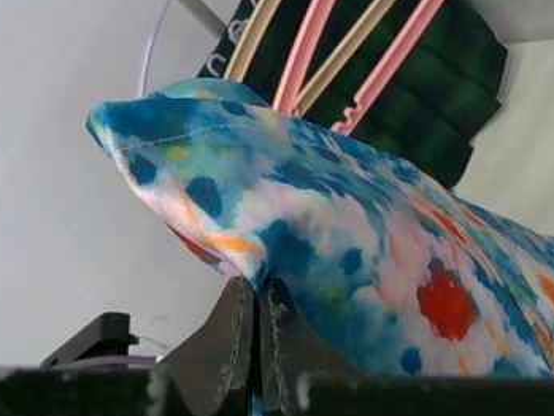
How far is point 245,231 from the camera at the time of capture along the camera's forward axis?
0.440 ft

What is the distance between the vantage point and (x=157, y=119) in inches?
5.70

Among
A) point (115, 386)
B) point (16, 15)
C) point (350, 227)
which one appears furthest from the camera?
point (16, 15)

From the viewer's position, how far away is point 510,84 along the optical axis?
0.900 meters

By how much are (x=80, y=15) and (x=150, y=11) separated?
108mm

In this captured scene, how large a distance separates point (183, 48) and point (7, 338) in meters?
0.507

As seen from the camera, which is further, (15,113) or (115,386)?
(15,113)

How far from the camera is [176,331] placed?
3.293 feet

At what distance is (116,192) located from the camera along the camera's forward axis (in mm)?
905

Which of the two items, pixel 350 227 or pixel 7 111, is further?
pixel 7 111

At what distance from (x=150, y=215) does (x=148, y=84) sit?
0.665 ft

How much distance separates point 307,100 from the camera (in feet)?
1.937

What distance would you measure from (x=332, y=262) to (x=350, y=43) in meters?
0.459

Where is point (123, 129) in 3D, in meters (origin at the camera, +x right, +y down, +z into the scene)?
(-0.037, -0.019, 0.141)

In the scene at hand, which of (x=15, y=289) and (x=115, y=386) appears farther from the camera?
(x=15, y=289)

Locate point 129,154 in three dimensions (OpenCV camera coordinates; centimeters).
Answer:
(-3.5, -1.2, 13.9)

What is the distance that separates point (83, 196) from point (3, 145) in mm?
133

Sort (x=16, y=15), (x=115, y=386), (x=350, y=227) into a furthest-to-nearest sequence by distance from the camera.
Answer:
(x=16, y=15), (x=350, y=227), (x=115, y=386)

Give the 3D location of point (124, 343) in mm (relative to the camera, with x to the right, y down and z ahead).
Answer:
(-137, 119, 525)

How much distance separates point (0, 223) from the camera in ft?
2.672

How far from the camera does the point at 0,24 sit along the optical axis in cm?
77.6

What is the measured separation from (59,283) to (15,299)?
0.213 ft

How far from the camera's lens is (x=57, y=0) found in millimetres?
812
